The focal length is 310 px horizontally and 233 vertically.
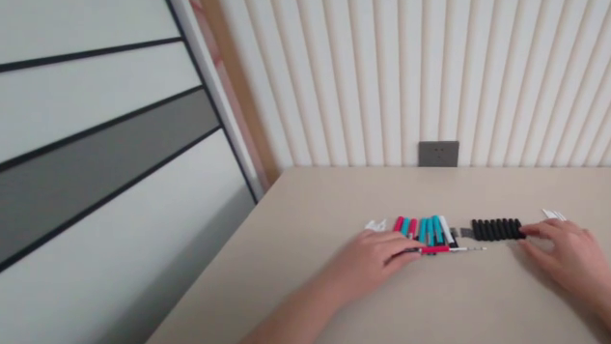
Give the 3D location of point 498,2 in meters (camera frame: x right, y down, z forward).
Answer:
(0.277, -0.350, 0.365)

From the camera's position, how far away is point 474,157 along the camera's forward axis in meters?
0.62

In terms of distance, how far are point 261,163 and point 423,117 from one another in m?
0.39

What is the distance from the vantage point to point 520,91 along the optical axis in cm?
46.5

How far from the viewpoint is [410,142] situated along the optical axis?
2.072 ft

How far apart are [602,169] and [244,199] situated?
82.6 centimetres

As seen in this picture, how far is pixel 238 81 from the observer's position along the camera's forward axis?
2.050 feet

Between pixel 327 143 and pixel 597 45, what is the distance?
0.59 m

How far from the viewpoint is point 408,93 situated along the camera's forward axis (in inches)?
21.27

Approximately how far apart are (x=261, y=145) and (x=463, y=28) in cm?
51.9

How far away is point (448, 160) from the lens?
2.091ft

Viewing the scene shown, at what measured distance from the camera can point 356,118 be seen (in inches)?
24.50

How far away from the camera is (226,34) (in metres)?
0.55

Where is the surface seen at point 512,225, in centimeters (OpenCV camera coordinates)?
(32.5, 13.0, 45.5)

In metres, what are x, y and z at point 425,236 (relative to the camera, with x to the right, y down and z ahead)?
(0.180, 0.140, 0.486)

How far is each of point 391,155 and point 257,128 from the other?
0.28 m

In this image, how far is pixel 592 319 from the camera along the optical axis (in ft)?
1.03

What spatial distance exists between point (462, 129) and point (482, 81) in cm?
14.5
